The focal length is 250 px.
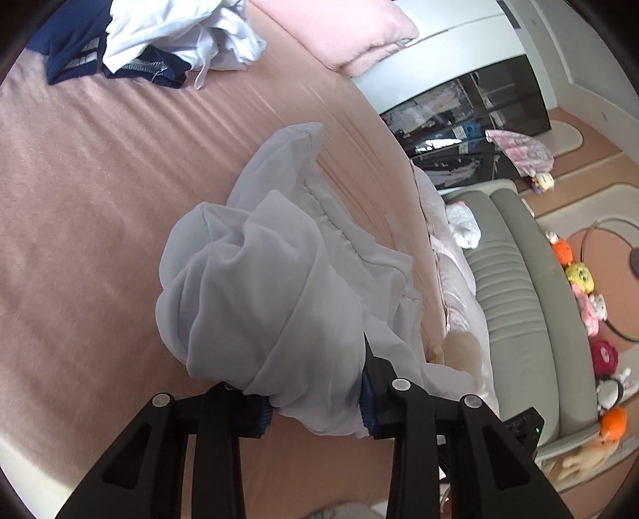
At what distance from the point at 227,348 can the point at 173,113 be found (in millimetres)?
179

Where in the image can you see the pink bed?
(100, 191)

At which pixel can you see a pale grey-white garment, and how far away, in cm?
[276,275], 7.6 cm

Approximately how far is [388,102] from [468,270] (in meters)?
1.540

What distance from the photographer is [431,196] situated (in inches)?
40.75

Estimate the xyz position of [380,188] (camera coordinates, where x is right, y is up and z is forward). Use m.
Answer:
(0.136, 0.179, 0.486)

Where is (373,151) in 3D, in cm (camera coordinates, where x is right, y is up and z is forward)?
(15.0, 31.8, 57.5)

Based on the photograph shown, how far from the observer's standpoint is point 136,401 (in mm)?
77

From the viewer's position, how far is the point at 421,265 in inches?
21.91

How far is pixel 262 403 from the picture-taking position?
7.5cm

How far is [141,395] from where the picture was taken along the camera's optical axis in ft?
0.265

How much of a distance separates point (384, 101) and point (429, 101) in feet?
1.279

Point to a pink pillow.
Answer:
[340, 28]

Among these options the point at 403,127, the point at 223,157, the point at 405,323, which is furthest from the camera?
the point at 403,127

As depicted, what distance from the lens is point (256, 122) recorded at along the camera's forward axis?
0.218 m

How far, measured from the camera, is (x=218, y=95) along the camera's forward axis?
182 mm

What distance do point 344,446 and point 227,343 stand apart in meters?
0.166

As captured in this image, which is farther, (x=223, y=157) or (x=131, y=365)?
(x=223, y=157)

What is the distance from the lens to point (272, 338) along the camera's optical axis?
0.074 meters

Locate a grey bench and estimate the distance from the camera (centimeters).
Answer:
(515,303), 80.4 centimeters

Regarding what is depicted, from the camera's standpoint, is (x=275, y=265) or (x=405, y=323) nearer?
(x=275, y=265)
